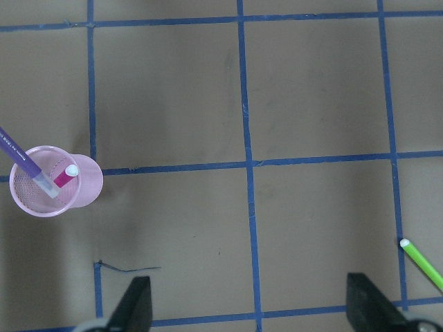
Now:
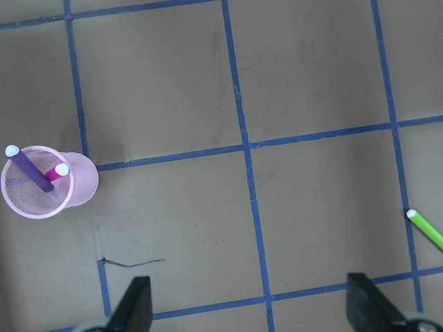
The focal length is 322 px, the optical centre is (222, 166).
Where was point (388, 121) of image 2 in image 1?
[388, 151]
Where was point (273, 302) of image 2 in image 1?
[262, 319]
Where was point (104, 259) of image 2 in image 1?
[100, 262]
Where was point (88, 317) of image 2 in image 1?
[79, 318]
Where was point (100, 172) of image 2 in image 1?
[105, 176]
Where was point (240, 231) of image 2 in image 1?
[236, 246]
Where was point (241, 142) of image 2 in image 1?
[244, 159]
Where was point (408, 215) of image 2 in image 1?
[401, 244]
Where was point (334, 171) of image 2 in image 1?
[333, 195]
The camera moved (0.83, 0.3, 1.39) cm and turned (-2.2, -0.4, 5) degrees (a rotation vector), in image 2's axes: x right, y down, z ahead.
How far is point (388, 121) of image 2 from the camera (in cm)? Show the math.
Match in image 1: (388, 151)
Lens distortion: small
Corrected for the turn = (388, 151) rotated by (2.2, 0.4, -5) degrees = (389, 124)
Parallax in y = 124 − 121 = 3 px, too small to triangulate
Depth ≈ 51.2 cm
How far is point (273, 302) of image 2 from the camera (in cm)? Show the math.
Match in image 1: (262, 319)
Lens distortion: small
Corrected for the turn = (262, 319) rotated by (2.2, 0.4, -5) degrees = (276, 300)
Parallax in x = 276 − 273 = 3 px, too small to triangulate
Depth ≈ 50.2 cm
